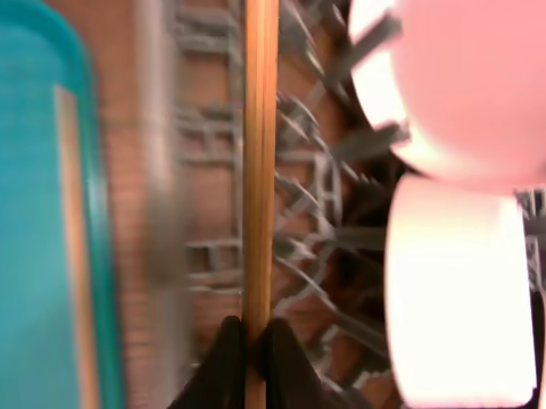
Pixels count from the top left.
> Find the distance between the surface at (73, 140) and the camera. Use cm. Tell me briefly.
Looking through the camera, the surface at (73, 140) is about 21.6 centimeters away.
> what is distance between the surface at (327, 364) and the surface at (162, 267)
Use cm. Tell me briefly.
The estimated distance from the surface at (162, 267) to the surface at (327, 364) is 12.6 centimeters.
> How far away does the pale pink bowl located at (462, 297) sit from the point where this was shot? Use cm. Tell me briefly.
The camera sees the pale pink bowl located at (462, 297) at a depth of 14.9 centimeters.
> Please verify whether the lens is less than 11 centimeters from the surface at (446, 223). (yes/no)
No
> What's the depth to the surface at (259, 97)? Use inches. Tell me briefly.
Along the camera's viewing axis, the surface at (259, 97) is 3.0 inches out.
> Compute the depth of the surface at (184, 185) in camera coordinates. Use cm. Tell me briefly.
The distance between the lens and the surface at (184, 185) is 22.8 centimeters.
